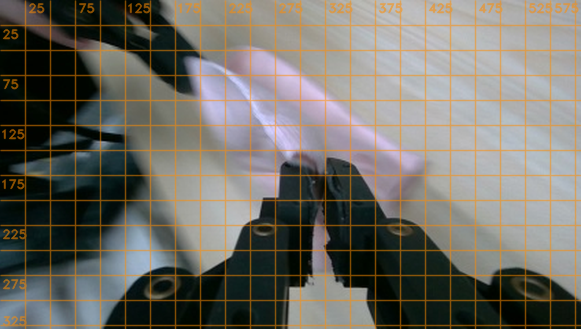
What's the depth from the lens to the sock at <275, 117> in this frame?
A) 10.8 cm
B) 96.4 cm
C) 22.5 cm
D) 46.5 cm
A) 10.8 cm
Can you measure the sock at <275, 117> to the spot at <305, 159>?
2.1 cm.
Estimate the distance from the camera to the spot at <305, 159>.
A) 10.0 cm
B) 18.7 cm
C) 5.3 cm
A) 10.0 cm
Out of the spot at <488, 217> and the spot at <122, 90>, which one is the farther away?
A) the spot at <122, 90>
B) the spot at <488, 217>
A) the spot at <122, 90>
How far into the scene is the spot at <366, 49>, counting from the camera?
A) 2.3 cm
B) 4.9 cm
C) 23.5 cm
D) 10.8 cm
C) 23.5 cm
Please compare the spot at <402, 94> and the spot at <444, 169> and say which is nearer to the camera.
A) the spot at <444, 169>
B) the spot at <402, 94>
A) the spot at <444, 169>
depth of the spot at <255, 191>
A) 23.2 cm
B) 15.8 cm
A) 23.2 cm
